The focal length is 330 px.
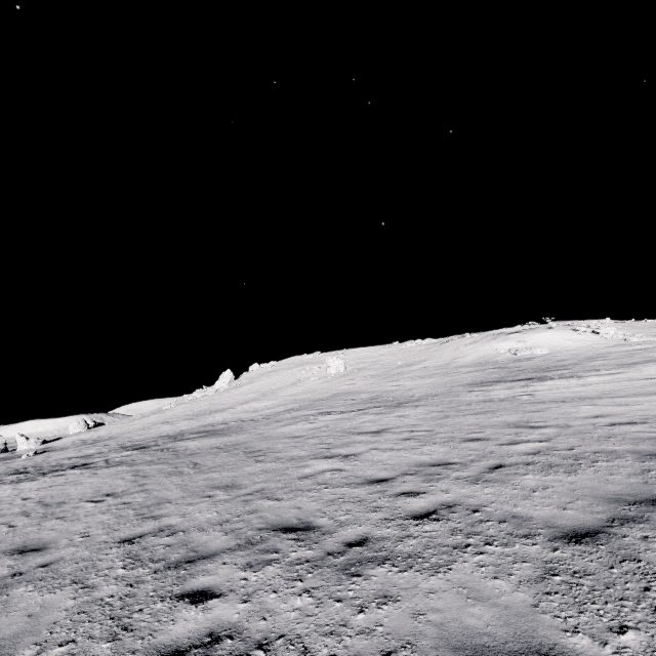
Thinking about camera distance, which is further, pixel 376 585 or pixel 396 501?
pixel 396 501

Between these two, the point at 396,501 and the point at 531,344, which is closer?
the point at 396,501

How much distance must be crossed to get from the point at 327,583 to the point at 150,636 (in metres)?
2.10

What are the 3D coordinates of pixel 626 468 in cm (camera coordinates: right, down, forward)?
(576, 272, 632)

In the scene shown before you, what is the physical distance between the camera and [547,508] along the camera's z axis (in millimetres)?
5270

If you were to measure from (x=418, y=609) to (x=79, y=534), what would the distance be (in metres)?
7.79

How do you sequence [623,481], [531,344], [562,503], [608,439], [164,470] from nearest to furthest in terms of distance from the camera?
[562,503] < [623,481] < [608,439] < [164,470] < [531,344]

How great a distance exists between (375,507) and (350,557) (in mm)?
1671

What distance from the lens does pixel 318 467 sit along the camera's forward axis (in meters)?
9.70

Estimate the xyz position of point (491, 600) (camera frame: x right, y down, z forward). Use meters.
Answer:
(1.73, 2.88, 3.48)

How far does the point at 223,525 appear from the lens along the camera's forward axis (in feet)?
21.7

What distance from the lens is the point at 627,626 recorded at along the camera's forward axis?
2.90 metres

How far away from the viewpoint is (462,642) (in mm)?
3010

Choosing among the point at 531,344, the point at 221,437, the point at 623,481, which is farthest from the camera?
the point at 531,344

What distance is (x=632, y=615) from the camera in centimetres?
301

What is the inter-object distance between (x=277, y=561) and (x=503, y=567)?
312 centimetres

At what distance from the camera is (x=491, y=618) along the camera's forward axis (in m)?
3.23

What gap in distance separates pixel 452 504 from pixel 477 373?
22.4m

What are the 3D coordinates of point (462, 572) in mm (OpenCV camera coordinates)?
(1647, 2987, 4008)

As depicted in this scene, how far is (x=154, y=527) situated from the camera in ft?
23.3

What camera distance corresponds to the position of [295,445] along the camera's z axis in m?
13.2

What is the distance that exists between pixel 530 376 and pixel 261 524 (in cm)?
2081
